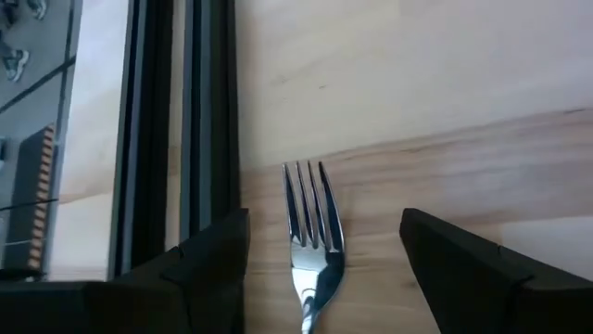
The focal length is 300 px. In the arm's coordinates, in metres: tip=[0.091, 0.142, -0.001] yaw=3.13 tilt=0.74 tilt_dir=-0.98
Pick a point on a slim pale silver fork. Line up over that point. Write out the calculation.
Slim pale silver fork: pixel (310, 245)
Spot straight below the gripper: (338, 223)
Gap right in the picture ≈ -0.013 m
Gap up in the picture ≈ -0.008 m
Picture right, in the arm's axes = (cos(yaw), sin(yaw)) = (cos(3.13), sin(3.13)) = (-1.000, 0.012)
Picture up, in the arm's axes = (-sin(yaw), cos(yaw)) = (-0.012, -1.000)
Move = gap right · picture right + gap up · picture up = -0.013 · (-1.000, 0.012) + (-0.008) · (-0.012, -1.000) = (0.013, 0.008) m
Target = tip + move = (0.091, 0.142) + (0.013, 0.008) = (0.104, 0.150) m
Length of the move = √(0.013² + 0.008²) = 0.015 m
Already lined up (within 0.02 m)? 0.015 < 0.02, so yes
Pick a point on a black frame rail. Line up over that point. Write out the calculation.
Black frame rail: pixel (186, 139)
Spot straight below the gripper: (338, 223)
Gap right in the picture ≈ -0.071 m
Gap up in the picture ≈ 0.042 m
Picture right, in the arm's axes = (cos(yaw), sin(yaw)) = (cos(3.13), sin(3.13)) = (-1.000, 0.012)
Picture up, in the arm's axes = (-sin(yaw), cos(yaw)) = (-0.012, -1.000)
Move = gap right · picture right + gap up · picture up = -0.071 · (-1.000, 0.012) + 0.042 · (-0.012, -1.000) = (0.070, -0.043) m
Target = tip + move = (0.091, 0.142) + (0.070, -0.043) = (0.161, 0.099) m
Length of the move = √(0.070² + (-0.043)²) = 0.082 m
Already lined up (within 0.02 m)? 0.082 ≥ 0.02, so no
